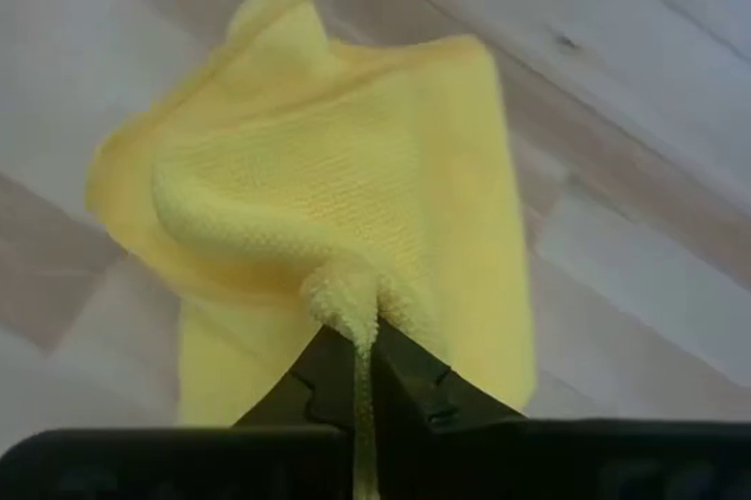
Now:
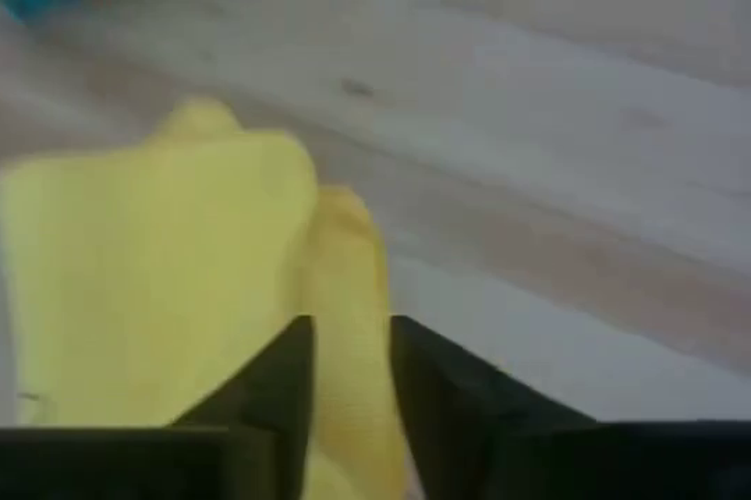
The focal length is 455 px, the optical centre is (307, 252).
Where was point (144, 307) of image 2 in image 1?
[433, 217]
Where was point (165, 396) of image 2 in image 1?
[452, 309]
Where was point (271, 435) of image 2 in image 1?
on the gripper
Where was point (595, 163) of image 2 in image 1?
[732, 160]
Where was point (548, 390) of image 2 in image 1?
[692, 334]
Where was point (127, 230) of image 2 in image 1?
[421, 134]
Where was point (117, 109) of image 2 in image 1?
out of view
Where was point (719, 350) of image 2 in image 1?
out of view
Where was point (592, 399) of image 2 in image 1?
[720, 342]
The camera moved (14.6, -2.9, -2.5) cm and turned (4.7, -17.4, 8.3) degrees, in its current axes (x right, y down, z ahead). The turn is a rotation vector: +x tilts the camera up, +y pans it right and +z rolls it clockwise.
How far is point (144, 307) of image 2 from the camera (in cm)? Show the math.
Match in image 1: (433, 217)
Lens distortion: small
With the camera's turn undone = (433, 217) rotated by (-4.7, 17.4, -8.3) degrees = (595, 221)
Disparity in x = 595 - 144 = 451 px
Pixels from centre = 595 - 307 = 288 px
Depth = (focal length * move right - pixels from centre * move ahead) / disparity = (455 * 14.6 - 288 * (-2.5)) / 451 = (6643 - (-720)) / 451 = 7363 / 451 = 16.3 cm
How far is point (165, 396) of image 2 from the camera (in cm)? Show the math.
Match in image 1: (452, 309)
Lens distortion: small
With the camera's turn undone = (452, 309) rotated by (-4.7, 17.4, -8.3) degrees = (641, 324)
Disparity in x = 641 - 165 = 476 px
Pixels from centre = 641 - 307 = 334 px
Depth = (focal length * move right - pixels from centre * move ahead) / disparity = (455 * 14.6 - 334 * (-2.5)) / 476 = (6643 - (-835)) / 476 = 7478 / 476 = 15.7 cm
